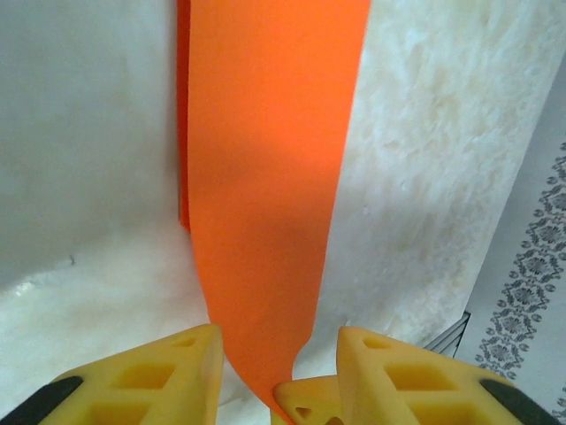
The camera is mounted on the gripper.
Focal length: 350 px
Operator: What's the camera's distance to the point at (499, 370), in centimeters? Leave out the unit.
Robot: 64.4
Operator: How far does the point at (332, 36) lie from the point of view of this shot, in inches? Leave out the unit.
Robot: 6.0
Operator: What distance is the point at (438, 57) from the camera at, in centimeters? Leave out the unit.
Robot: 23.8
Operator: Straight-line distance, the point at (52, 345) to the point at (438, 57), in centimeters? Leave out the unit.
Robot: 26.9
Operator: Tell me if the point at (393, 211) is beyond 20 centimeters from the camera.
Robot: yep
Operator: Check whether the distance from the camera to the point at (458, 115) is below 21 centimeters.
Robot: nope
